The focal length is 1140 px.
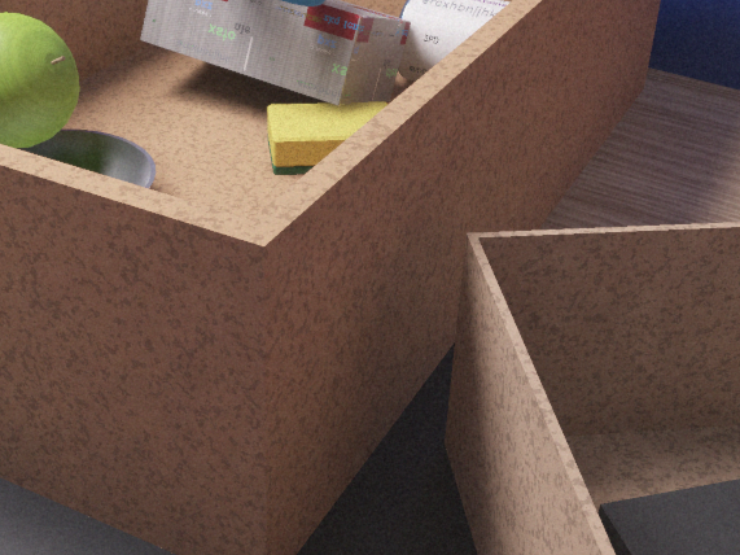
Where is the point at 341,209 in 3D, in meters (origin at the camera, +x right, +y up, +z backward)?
(-0.011, 0.026, -0.432)

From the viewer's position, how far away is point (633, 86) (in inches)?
34.85

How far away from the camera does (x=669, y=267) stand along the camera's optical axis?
0.51 meters

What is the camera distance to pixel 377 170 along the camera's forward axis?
45.4cm

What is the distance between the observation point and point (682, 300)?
0.52 m

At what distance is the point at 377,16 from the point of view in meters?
0.82

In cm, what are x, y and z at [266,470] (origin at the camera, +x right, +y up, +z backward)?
(-4.0, -7.4, -43.6)

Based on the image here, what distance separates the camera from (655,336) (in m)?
0.53

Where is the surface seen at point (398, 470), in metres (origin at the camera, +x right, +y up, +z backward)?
(0.013, -0.091, -0.540)

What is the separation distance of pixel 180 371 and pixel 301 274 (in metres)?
0.06

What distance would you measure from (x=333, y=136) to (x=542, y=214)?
0.488 ft

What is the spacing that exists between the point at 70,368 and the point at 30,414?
0.04 m

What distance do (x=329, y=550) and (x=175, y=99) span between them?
469 millimetres

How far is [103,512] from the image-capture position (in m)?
0.50

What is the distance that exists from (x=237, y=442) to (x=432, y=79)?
182mm

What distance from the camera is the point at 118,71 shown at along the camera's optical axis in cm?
90.5

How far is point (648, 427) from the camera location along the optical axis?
1.856ft
